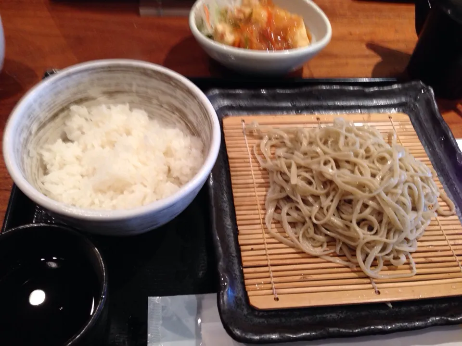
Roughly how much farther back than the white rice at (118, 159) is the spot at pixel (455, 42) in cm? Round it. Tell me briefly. About 11 centimeters.
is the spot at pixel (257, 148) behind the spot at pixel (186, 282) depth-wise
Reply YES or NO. YES
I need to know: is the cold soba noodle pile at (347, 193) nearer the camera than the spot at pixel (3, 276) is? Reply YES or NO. NO
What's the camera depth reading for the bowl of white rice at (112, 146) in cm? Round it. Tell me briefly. Close to 32 centimeters.
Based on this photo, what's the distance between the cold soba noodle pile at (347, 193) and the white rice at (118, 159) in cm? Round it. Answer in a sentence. The distance is about 17 centimeters.
